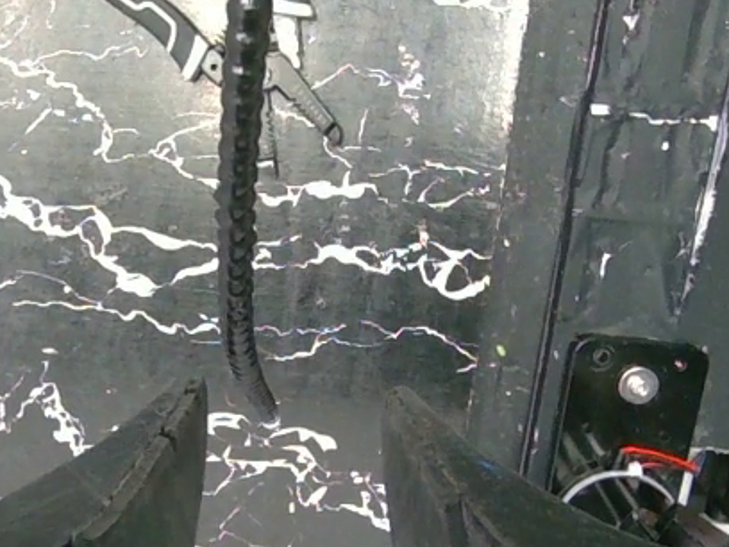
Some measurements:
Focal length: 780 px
[request] What is the depth value of the point at (356, 252)?
1) 376.7 cm
2) 178.8 cm
3) 84.9 cm
4) 40.3 cm
[reply] 4) 40.3 cm
[request] Could you check which is nearer to the camera, the point at (327, 152) or the point at (549, 531)?
1) the point at (327, 152)
2) the point at (549, 531)
[reply] 2) the point at (549, 531)
[request] what depth is the point at (572, 208) at
1) 19.4 cm
2) 40.2 cm
3) 9.3 cm
4) 4.5 cm
[reply] 2) 40.2 cm
[request] In three-dimensional space, how far apart are the point at (356, 252) and the point at (343, 61)?
1) 36.6 cm
2) 4.9 cm
3) 9.5 cm
4) 18.7 cm
[reply] 3) 9.5 cm
[request] Is the point at (238, 453) less than 20 cm out from the lens?
1) Yes
2) No
[reply] 2) No
[request] How far off is the point at (377, 77) from whoever took this picture?
1) 9.9 cm
2) 5.1 cm
3) 19.6 cm
4) 38.5 cm
[reply] 4) 38.5 cm
[request] please estimate depth for the point at (343, 61)
1) 38.3 cm
2) 66.6 cm
3) 22.1 cm
4) 12.7 cm
[reply] 1) 38.3 cm
